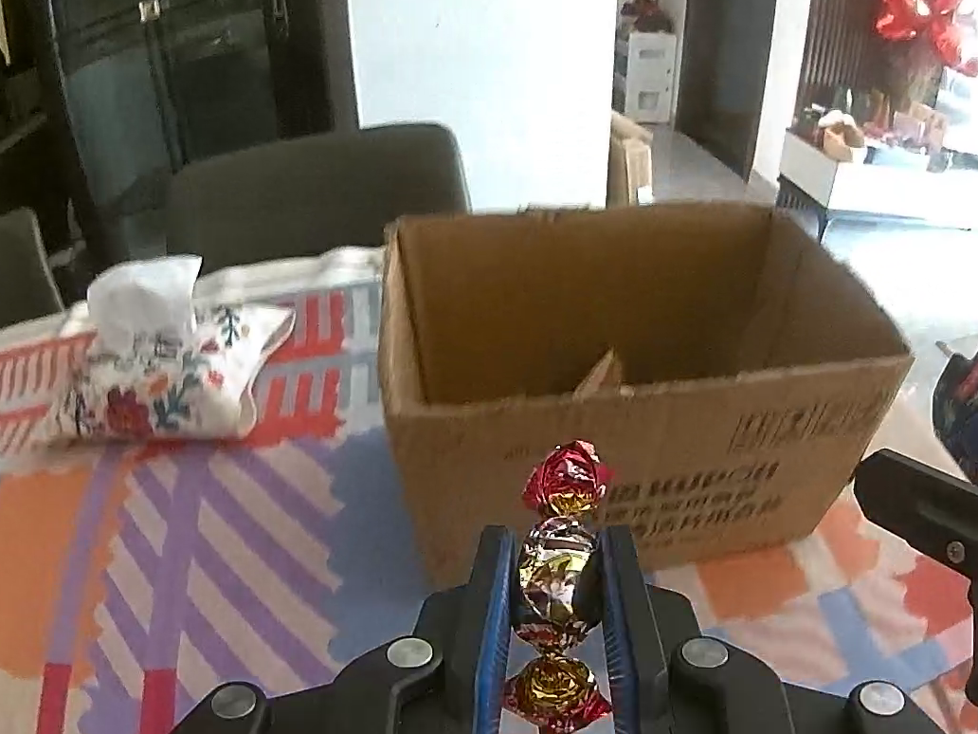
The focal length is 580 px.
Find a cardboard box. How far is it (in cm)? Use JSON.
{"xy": [759, 377], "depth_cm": 21.2}
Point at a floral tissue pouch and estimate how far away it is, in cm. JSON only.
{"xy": [170, 386], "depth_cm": 34.3}
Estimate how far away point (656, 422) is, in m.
0.22
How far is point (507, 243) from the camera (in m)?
0.31
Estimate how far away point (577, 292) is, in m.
0.34
